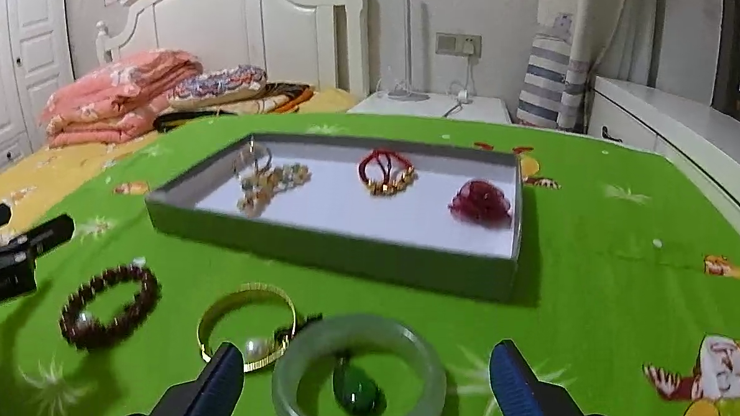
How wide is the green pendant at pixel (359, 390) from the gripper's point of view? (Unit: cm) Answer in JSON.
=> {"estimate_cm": 2.0}
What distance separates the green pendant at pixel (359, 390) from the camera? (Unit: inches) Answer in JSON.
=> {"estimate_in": 6.5}
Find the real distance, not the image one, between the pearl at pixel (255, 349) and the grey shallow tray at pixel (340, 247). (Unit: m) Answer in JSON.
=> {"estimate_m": 0.081}
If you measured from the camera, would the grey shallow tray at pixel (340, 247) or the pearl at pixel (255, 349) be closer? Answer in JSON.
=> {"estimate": "pearl"}
